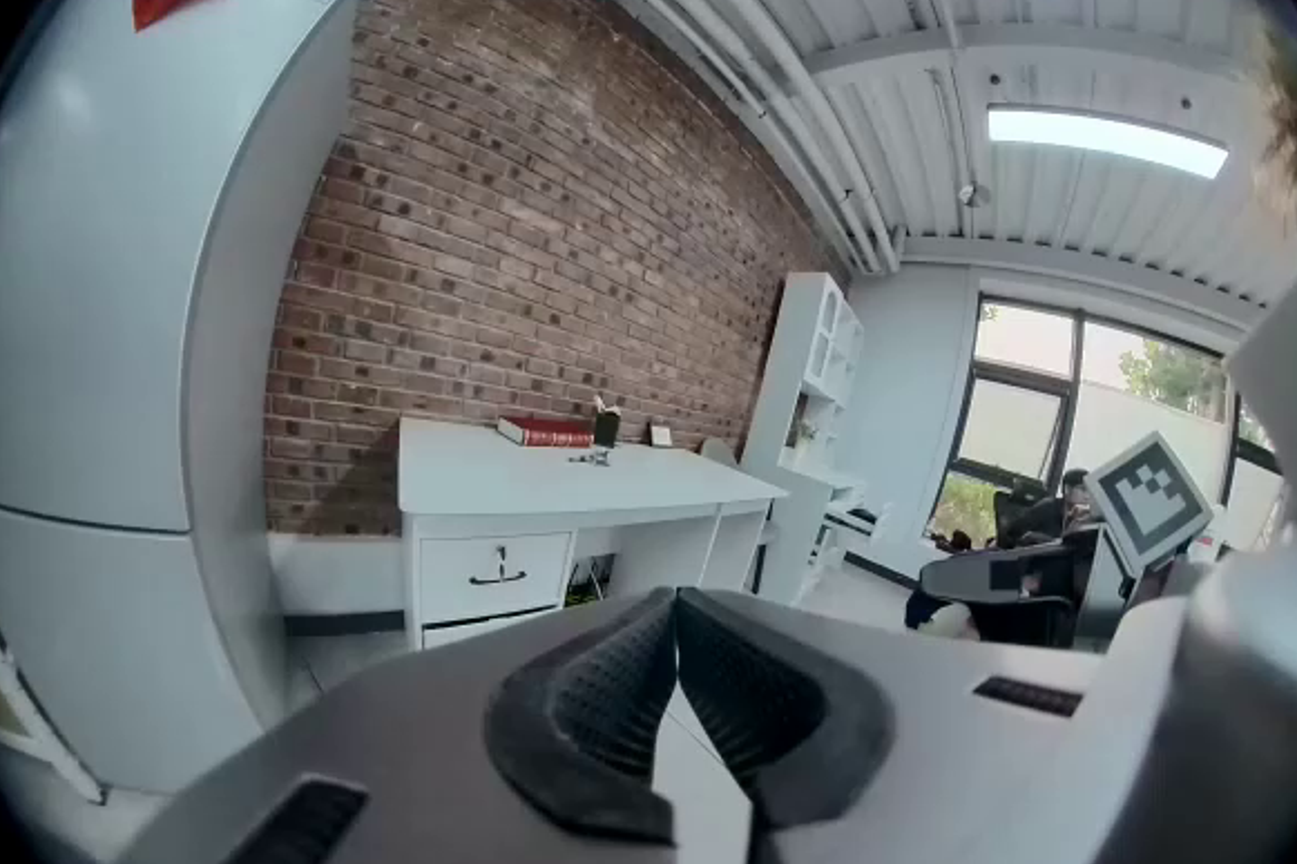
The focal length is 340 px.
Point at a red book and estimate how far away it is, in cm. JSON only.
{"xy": [530, 432], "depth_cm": 91.2}
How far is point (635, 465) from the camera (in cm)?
105.9
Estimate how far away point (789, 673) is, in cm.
6.1
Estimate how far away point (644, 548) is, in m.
1.272
